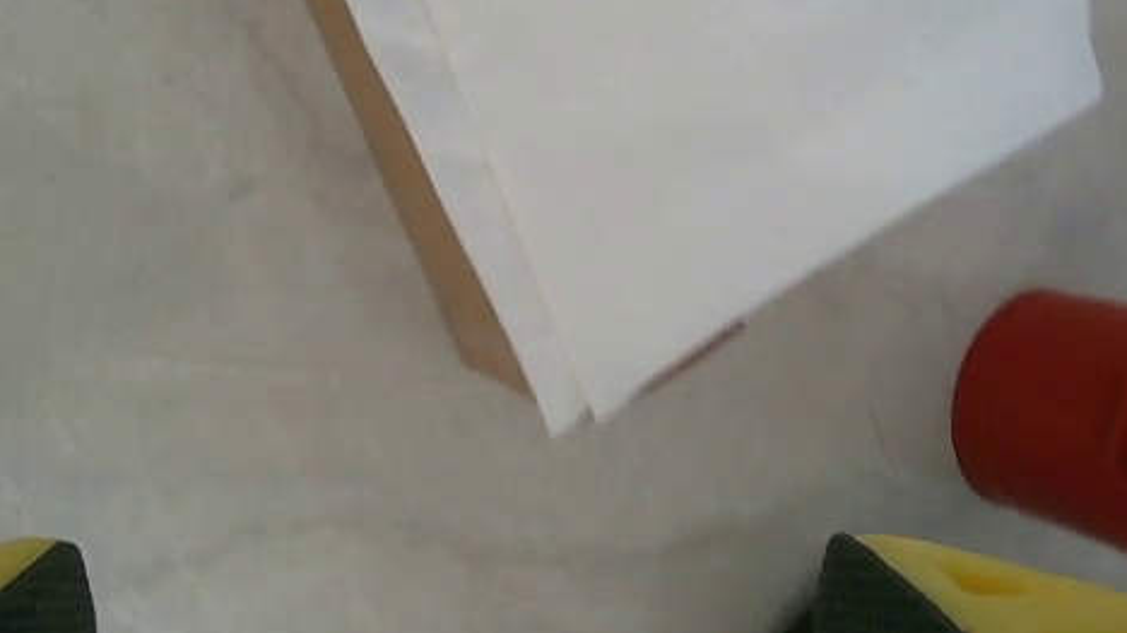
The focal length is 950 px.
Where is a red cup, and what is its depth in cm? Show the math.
Pixel: (1089, 405)
Opposite edges: (1084, 532), (1123, 307)
Size in the image = sqrt((1123 - 1084)**2 + (532 - 307)**2) = 228 px
Real size ~ 8.2 cm
Depth = focal length * real size / size in the image = 950 * 8.2 / 228 = 34.2 cm
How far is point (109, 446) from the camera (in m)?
0.247
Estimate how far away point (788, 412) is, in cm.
33.7
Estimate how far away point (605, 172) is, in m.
0.224
